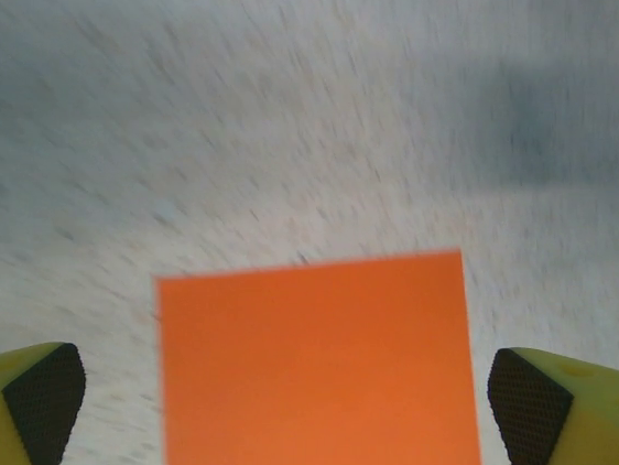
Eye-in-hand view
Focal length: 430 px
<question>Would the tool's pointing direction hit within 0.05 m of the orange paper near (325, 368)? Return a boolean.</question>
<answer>false</answer>
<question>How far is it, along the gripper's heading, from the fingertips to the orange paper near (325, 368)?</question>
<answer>about 3.5 in</answer>
